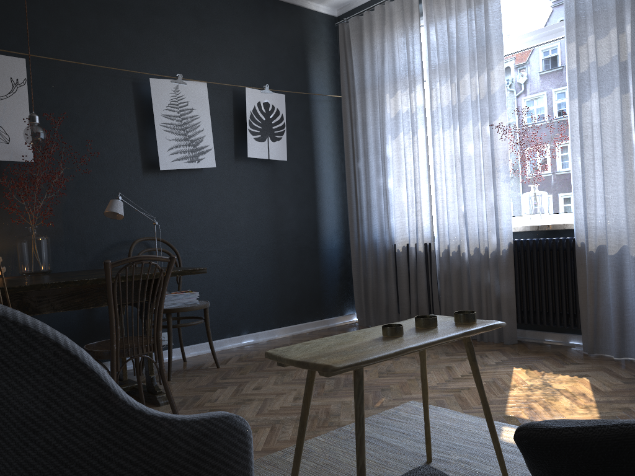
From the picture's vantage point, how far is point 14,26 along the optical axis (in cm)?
346

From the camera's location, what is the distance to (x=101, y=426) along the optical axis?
2.64ft

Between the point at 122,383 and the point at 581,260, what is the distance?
2.96 metres

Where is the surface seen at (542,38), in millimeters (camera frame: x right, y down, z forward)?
(1631, -1506, 3978)

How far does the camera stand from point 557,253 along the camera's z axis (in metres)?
3.68

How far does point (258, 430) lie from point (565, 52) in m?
3.31

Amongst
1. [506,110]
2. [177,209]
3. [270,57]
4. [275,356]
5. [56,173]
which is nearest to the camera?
[275,356]

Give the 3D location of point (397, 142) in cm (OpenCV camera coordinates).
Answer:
(67, -88, 460)

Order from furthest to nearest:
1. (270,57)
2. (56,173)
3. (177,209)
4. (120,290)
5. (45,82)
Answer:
1. (270,57)
2. (177,209)
3. (45,82)
4. (56,173)
5. (120,290)

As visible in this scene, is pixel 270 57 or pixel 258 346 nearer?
pixel 258 346

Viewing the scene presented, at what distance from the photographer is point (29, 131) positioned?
2.89 m

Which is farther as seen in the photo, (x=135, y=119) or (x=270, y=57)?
(x=270, y=57)

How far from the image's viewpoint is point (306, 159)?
4998mm

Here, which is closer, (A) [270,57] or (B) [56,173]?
(B) [56,173]

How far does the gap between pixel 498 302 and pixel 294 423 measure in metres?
2.05

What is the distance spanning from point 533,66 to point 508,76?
21 cm

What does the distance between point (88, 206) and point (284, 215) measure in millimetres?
1665

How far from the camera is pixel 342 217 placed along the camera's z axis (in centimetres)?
528

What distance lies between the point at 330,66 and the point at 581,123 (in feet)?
8.36

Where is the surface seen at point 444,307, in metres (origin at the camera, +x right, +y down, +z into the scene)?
(0.99, 0.47, 4.29)

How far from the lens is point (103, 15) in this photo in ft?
12.6

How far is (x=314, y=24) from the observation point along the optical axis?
5.11 m

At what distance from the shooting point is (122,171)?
3.89 metres
